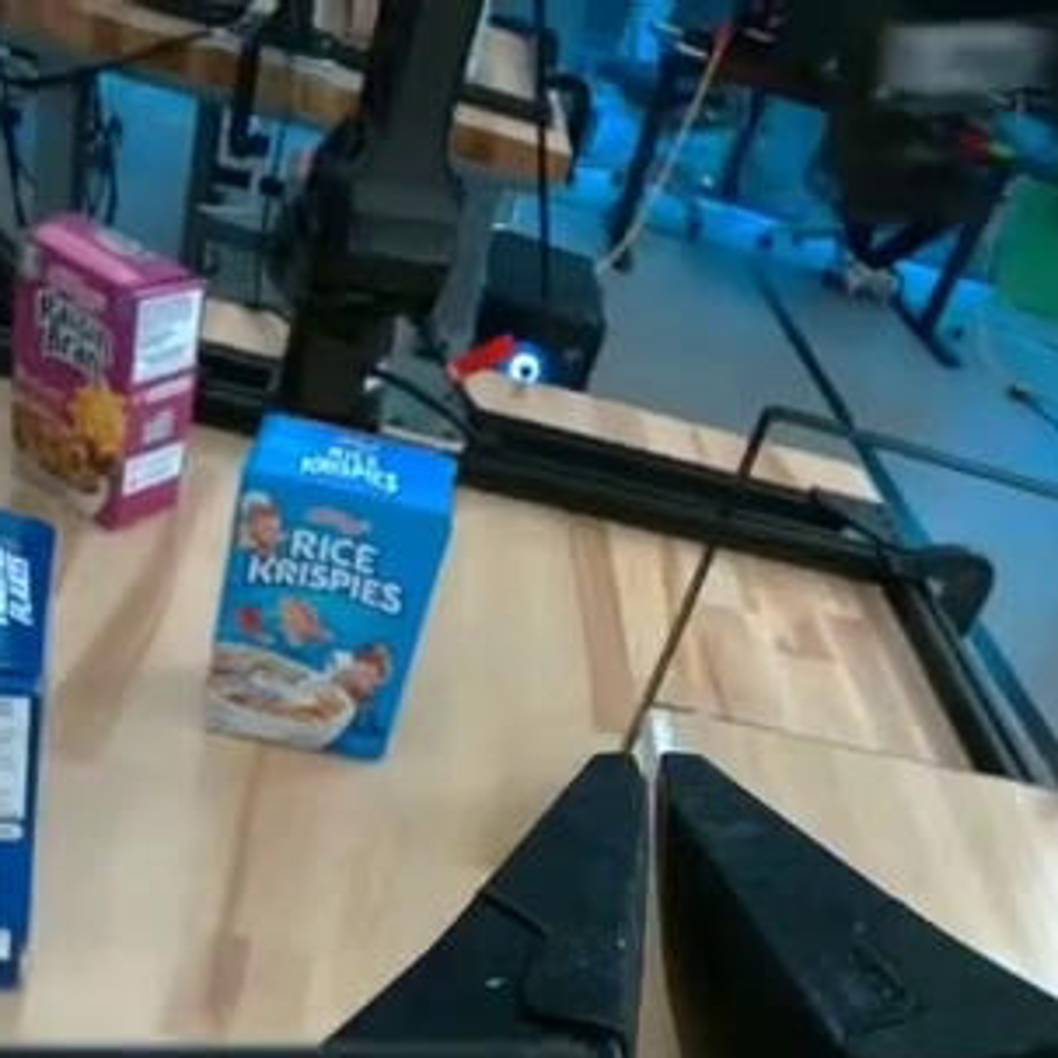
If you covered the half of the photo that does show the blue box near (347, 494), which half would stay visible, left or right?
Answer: right
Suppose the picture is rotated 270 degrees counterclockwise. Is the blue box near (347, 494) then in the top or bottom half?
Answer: top
